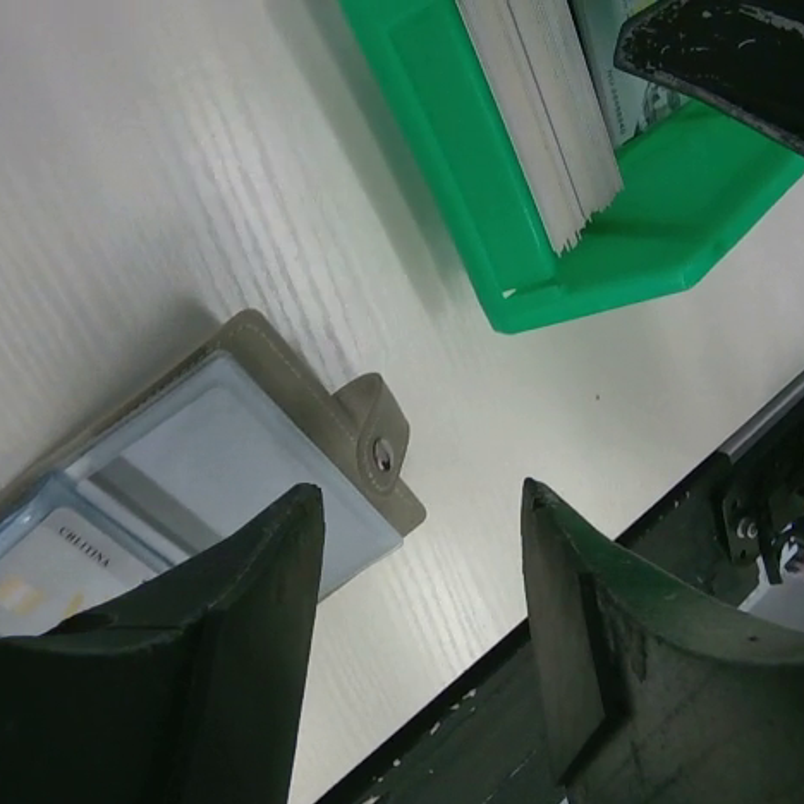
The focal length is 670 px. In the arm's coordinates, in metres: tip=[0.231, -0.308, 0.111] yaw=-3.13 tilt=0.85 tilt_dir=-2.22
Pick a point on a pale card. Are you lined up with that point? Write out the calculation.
Pale card: pixel (36, 576)
Going straight down, the gripper lands at: (297, 435)
Gap right in the image ≈ -0.073 m
Gap up in the image ≈ -0.034 m
Image right, in the arm's axes = (cos(yaw), sin(yaw)) = (cos(-3.13), sin(-3.13)) = (-1.000, -0.012)
Image up, in the arm's axes = (-sin(yaw), cos(yaw)) = (0.012, -1.000)
Move = gap right · image right + gap up · image up = -0.073 · (-1.000, -0.012) + (-0.034) · (0.012, -1.000) = (0.073, 0.035) m
Target = tip + move = (0.231, -0.308) + (0.073, 0.035) = (0.304, -0.273) m
Length of the move = √(0.073² + 0.035²) = 0.081 m
Lined up (within 0.02 m)? 0.081 ≥ 0.02, so no
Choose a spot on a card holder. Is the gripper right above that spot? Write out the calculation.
Card holder: pixel (208, 456)
Going straight down, the gripper lands at: (297, 435)
Gap right in the image ≈ -0.025 m
Gap up in the image ≈ -0.004 m
Image right, in the arm's axes = (cos(yaw), sin(yaw)) = (cos(-3.13), sin(-3.13)) = (-1.000, -0.012)
Image up, in the arm's axes = (-sin(yaw), cos(yaw)) = (0.012, -1.000)
Move = gap right · image right + gap up · image up = -0.025 · (-1.000, -0.012) + (-0.004) · (0.012, -1.000) = (0.025, 0.004) m
Target = tip + move = (0.231, -0.308) + (0.025, 0.004) = (0.256, -0.304) m
Length of the move = √(0.025² + 0.004²) = 0.025 m
Lined up (within 0.02 m)? 0.025 ≥ 0.02, so no
